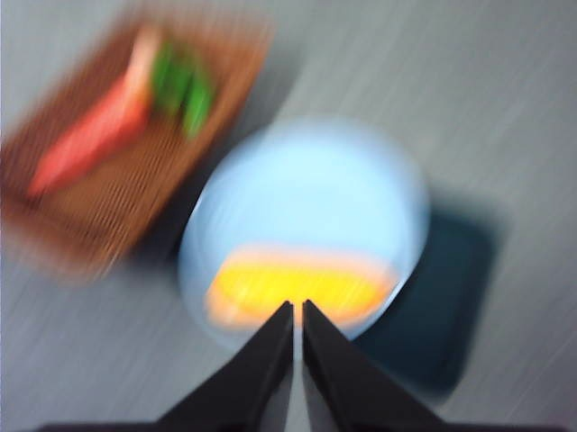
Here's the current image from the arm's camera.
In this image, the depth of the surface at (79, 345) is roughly 35.0 centimeters.
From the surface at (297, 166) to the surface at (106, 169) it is 19.8 centimeters.
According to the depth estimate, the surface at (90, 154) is 41.4 centimeters from the camera.
